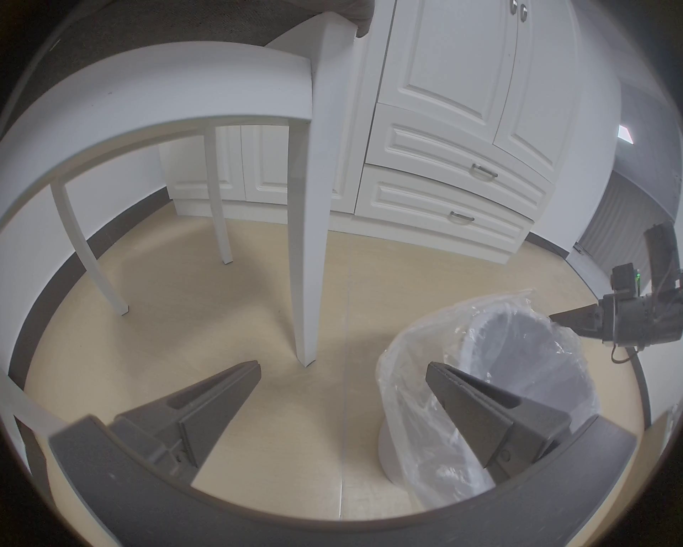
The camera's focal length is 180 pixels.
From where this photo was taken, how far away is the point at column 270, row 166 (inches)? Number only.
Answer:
20.7
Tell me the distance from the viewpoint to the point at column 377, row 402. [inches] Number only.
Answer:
11.1
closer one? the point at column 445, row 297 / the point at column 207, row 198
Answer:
point at column 445, row 297
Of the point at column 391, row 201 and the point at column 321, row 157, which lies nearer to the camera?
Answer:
point at column 321, row 157
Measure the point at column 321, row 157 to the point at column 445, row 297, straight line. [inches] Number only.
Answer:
21.1
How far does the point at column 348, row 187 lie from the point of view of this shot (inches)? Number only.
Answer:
22.5
